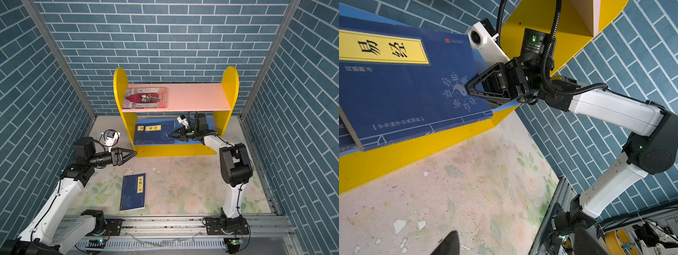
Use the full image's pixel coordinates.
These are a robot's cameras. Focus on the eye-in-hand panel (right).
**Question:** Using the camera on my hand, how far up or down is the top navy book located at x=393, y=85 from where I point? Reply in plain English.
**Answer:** On the wrist cam picture, the top navy book located at x=393, y=85 is away from where the fingers aim, vertically, by 2.2 in up.

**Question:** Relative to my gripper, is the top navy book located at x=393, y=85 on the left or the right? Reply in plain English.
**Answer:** To grasp the top navy book located at x=393, y=85, the jaws have to slide left.

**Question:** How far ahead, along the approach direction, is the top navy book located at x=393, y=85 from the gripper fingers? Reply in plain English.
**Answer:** Along where the gripper points, the separation between its tips and the top navy book located at x=393, y=85 is 5.1 in.

